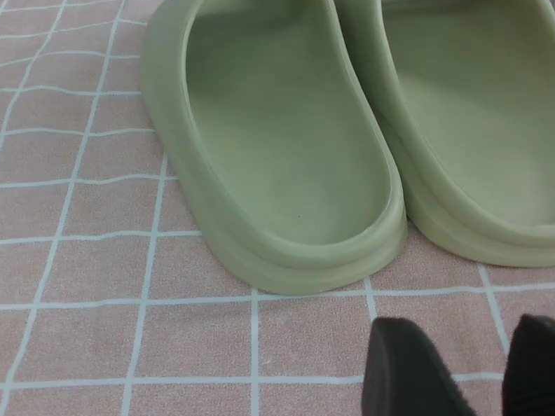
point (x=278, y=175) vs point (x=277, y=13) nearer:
point (x=278, y=175)
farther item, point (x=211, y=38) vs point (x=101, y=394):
point (x=211, y=38)
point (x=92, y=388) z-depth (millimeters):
242
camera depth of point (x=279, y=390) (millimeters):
240
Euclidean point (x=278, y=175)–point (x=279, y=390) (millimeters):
103
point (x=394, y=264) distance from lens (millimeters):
280
